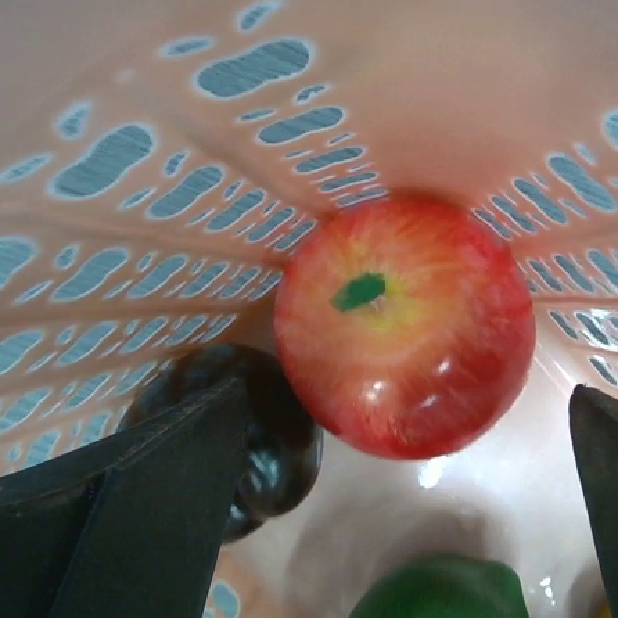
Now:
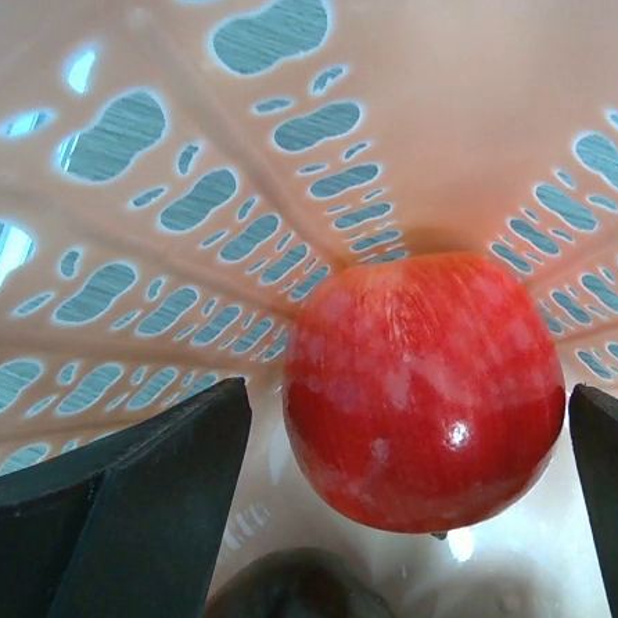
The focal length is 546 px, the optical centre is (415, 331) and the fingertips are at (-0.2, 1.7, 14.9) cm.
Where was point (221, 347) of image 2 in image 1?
[209, 295]
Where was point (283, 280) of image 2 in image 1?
[269, 236]
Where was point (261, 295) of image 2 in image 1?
[247, 251]
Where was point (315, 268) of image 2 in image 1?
[301, 222]
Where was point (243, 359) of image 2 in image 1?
[230, 301]
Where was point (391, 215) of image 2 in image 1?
[376, 180]
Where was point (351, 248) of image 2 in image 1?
[337, 204]
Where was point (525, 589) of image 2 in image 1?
[482, 515]
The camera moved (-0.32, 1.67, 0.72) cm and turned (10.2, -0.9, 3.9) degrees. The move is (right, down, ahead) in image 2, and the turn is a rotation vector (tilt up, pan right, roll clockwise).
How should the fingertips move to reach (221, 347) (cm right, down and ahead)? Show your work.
Match in image 1: (209, 295)
Lens distortion: small
With the camera's turn undone = (209, 295) rotated by (-10.2, 0.9, -3.9) degrees = (219, 406)
Shift in y = 406 - 347 = 59 px
Pixels from centre = 406 - 331 = 75 px
Depth = (focal length * move down - pixels from centre * move ahead) / shift = (546 * 1.67 - 75 * 0.72) / 59 = (911.82 - 54) / 59 = 857.82 / 59 = 14.5 cm
Right of the camera = (x - centre x) * depth / focal length = (221 - 415) * 14.5 / 546 = -5.2 cm
Down from the camera = (y - centre y) * depth / focal length = (347 - 331) * 14.5 / 546 = 0.4 cm
From the fingertips = (right, down, depth) - fingertips = (-5.2, 0.4, 14.5) - (-0.2, 1.7, 14.9) = (-5.0, -1.3, -0.4) cm
Between the fingers? maybe
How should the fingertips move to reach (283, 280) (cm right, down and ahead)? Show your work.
Match in image 1: (269, 236)
Lens distortion: small
With the camera's turn undone = (269, 236) rotated by (-10.2, 0.9, -3.9) degrees = (277, 344)
Shift in y = 344 - 280 = 64 px
Pixels from centre = 344 - 331 = 13 px
Depth = (focal length * move down - pixels from centre * move ahead) / shift = (546 * 1.67 - 13 * 0.72) / 64 = (911.82 - 9.36) / 64 = 902.46 / 64 = 14.1 cm
Right of the camera = (x - centre x) * depth / focal length = (283 - 415) * 14.1 / 546 = -3.4 cm
Down from the camera = (y - centre y) * depth / focal length = (280 - 331) * 14.1 / 546 = -1.3 cm
From the fingertips = (right, down, depth) - fingertips = (-3.4, -1.3, 14.1) - (-0.2, 1.7, 14.9) = (-3.2, -3.0, -0.8) cm
Between the fingers? no
